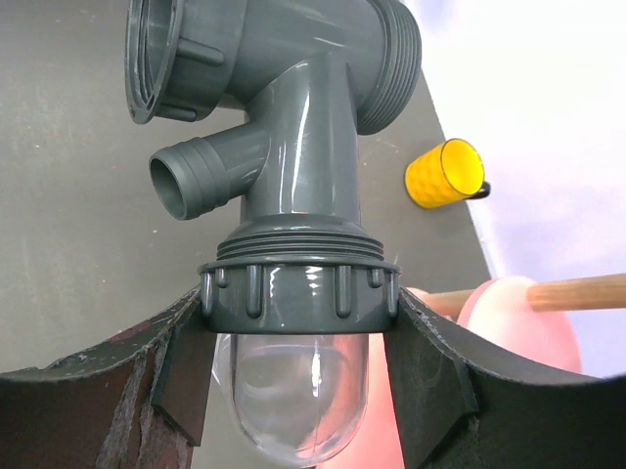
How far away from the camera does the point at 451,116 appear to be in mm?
693

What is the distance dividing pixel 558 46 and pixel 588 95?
82 mm

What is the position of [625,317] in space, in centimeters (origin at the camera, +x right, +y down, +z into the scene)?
(45.0, 11.4, 54.6)

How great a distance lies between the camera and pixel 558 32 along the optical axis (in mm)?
530

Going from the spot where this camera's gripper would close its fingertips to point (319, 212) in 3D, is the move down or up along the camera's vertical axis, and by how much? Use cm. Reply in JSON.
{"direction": "up", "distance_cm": 2.8}

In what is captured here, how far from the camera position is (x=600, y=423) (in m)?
0.044

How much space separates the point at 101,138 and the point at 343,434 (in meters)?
0.423

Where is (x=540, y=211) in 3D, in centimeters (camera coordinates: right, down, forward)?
(36.1, -4.2, 60.3)

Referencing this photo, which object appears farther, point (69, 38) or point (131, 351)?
point (69, 38)

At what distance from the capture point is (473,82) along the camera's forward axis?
0.647m

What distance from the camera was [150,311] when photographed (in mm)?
409

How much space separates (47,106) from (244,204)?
40.1 centimetres

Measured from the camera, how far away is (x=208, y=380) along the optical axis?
0.416 ft

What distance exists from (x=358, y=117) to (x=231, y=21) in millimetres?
63

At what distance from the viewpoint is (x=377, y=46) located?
0.141 meters

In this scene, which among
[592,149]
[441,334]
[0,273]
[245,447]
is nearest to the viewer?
[441,334]

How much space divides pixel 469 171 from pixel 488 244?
17.3 cm

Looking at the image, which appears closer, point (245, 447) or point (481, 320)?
point (481, 320)

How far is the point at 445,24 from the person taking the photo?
667 millimetres

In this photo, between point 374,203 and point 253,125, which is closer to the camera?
point 253,125

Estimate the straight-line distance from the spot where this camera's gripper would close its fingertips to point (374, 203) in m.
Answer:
0.447

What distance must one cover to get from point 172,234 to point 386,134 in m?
0.373

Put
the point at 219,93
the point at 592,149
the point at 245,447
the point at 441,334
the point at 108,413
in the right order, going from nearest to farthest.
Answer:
the point at 108,413
the point at 441,334
the point at 219,93
the point at 245,447
the point at 592,149

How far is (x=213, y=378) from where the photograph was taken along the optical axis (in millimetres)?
424

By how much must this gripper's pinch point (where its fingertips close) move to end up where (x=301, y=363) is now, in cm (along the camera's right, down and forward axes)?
(0.0, 1.6, -3.8)

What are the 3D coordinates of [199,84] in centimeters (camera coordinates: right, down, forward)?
(-3.4, -4.6, 11.5)

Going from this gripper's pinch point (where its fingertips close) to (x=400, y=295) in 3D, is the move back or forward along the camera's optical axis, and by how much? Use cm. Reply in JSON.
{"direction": "back", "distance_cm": 2.3}
